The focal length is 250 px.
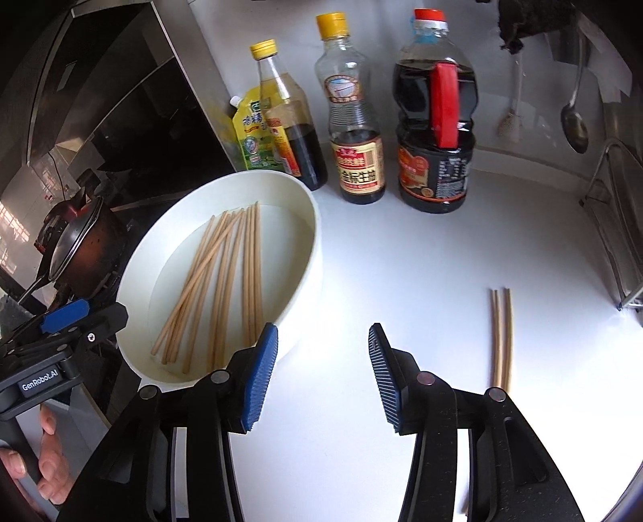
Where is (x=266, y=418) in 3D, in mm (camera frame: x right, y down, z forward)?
(-57, 145, 212)

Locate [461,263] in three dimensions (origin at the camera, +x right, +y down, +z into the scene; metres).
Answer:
(0.161, -0.012, 0.256)

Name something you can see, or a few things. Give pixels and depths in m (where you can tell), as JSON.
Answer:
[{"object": "basin", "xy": [313, 256], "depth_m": 0.202}, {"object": "hanging ladle", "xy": [574, 121]}, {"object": "metal rack", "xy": [618, 225]}]

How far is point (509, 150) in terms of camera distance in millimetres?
285

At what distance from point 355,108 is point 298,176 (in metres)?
0.152

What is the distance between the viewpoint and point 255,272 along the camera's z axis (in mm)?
278

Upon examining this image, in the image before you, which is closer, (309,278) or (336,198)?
(309,278)

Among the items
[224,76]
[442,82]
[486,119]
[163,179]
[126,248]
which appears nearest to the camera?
[442,82]

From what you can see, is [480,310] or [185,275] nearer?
[480,310]

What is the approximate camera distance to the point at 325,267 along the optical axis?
11.64 inches

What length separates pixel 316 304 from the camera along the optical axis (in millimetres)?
271

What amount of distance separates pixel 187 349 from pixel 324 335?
6.27 inches

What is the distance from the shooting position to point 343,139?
0.857 ft

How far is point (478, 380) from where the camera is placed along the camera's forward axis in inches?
7.30

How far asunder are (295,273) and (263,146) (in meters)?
0.281

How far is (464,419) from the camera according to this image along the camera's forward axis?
0.203ft

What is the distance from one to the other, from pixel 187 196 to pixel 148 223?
0.912 feet

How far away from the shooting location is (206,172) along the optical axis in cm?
43.2
